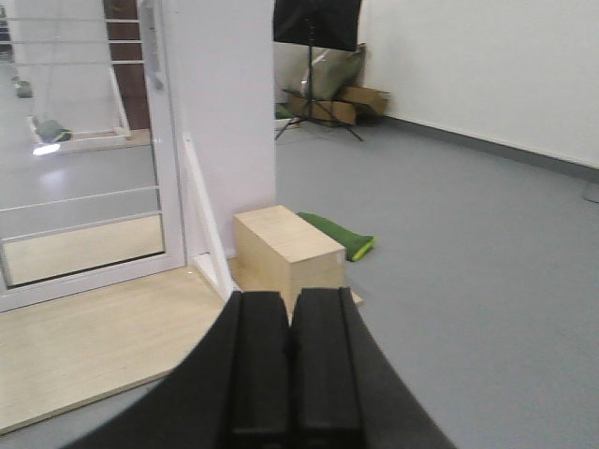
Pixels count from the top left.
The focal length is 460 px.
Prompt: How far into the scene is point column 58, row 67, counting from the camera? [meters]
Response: About 1.520 m from the camera.

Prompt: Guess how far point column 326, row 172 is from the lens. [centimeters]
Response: Roughly 323.9 cm.

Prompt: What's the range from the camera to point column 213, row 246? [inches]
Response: Point column 213, row 246 sits about 67.1 in away.

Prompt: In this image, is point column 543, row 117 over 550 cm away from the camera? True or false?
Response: false

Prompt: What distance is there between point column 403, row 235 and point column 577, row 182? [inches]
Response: About 60.6 in.

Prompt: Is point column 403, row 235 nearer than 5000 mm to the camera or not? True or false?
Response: true

